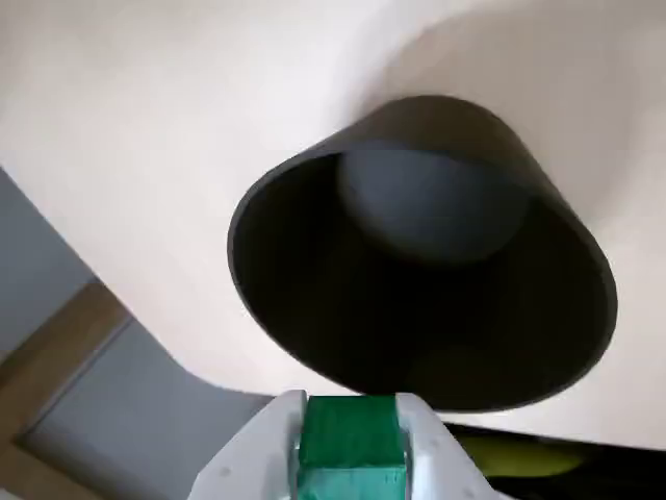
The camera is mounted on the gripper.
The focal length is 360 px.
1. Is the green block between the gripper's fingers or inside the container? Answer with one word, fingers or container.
Fingers
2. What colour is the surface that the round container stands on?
Cream or off-white
3. How far do you reckon pixel 350,189 is from the black bin @ 421,261?
2.7 inches.
4. Looking at this photo, what's the depth of the black bin @ 421,261?
9.3 inches.
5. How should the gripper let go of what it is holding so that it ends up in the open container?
Move it over the middle of the opening, lower it a little, and then open the fingers gently.
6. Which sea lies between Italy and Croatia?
The Adriatic Sea lies between Italy and Croatia.
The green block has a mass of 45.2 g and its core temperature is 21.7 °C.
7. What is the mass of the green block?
The green block has a mass of 45.2 g.
